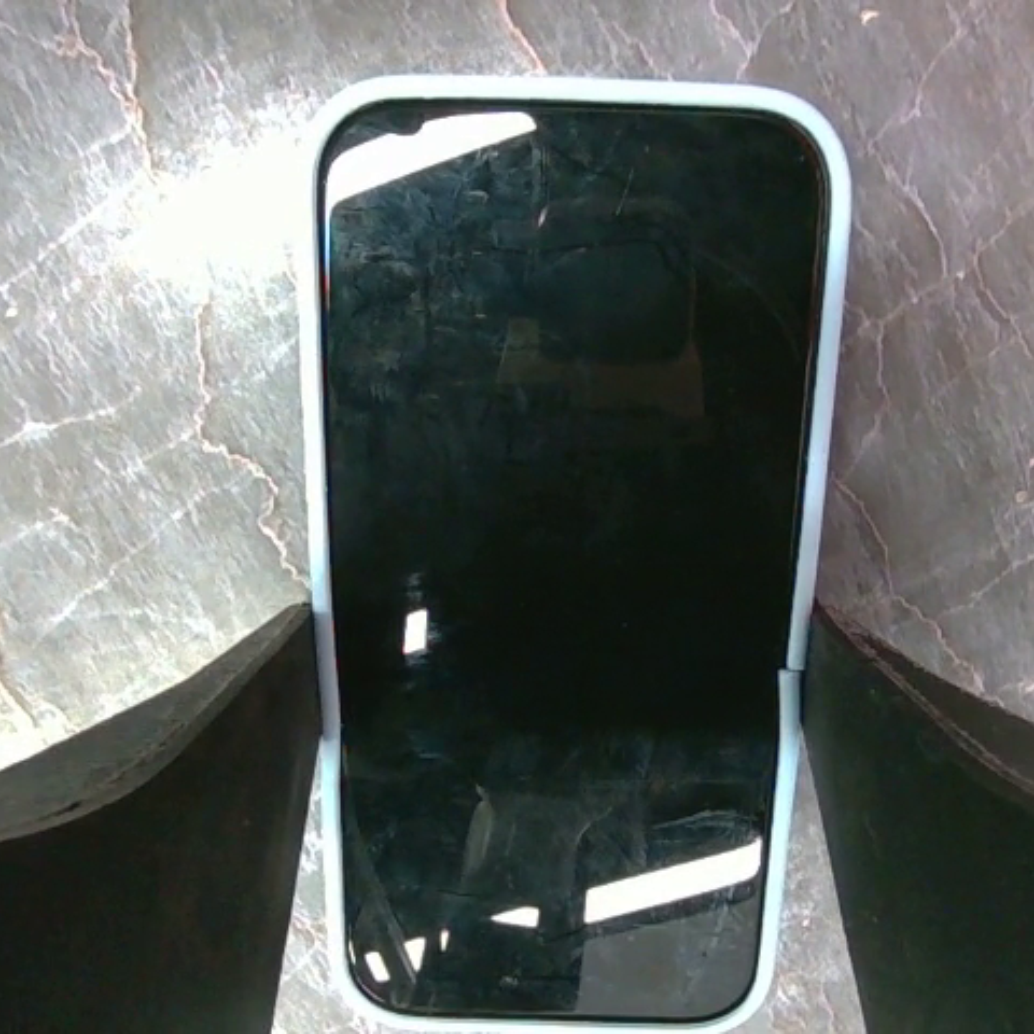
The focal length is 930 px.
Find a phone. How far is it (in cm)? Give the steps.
Pixel: (578, 248)
Endpoints: (310, 546), (814, 566)
Size in pixels = sqrt((814 - 310)^2 + (566 - 546)^2) = 504 px
Physical size ≈ 7.7 cm
Depth = focal length * physical size / size in pixels = 930 * 7.7 / 504 = 14.2 cm
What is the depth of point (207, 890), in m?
0.10
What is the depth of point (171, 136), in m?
0.14
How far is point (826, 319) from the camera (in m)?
0.13
